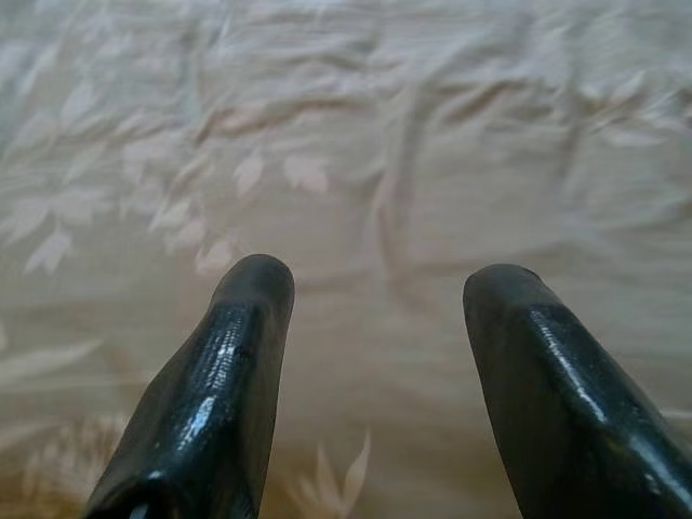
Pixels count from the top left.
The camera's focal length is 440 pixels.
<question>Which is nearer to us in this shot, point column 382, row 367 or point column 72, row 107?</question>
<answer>point column 382, row 367</answer>
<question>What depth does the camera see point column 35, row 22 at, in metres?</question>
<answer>0.369 m</answer>
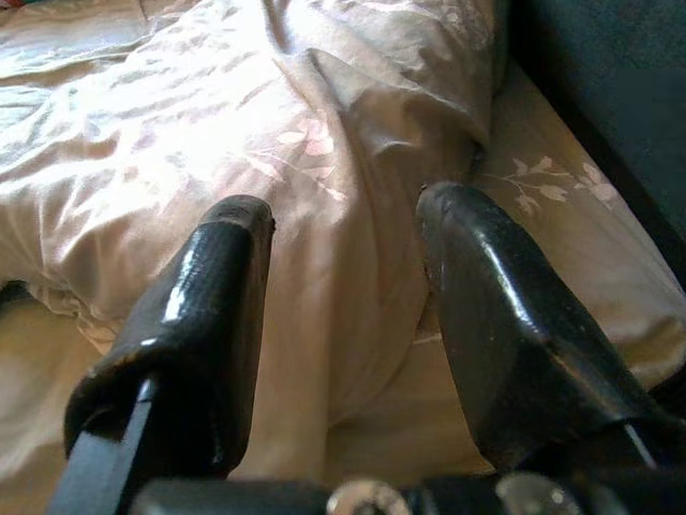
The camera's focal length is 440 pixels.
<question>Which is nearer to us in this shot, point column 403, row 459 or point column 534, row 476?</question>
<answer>point column 534, row 476</answer>
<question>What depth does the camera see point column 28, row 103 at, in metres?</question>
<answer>0.585 m</answer>
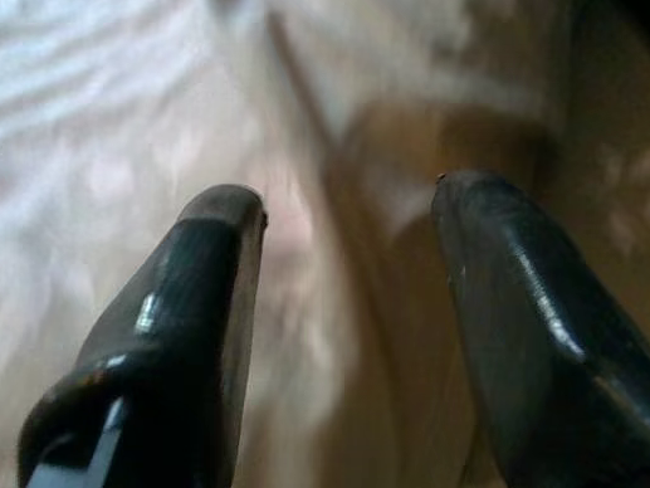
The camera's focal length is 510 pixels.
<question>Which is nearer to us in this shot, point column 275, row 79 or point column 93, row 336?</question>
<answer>point column 93, row 336</answer>
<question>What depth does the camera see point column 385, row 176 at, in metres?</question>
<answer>0.165 m</answer>
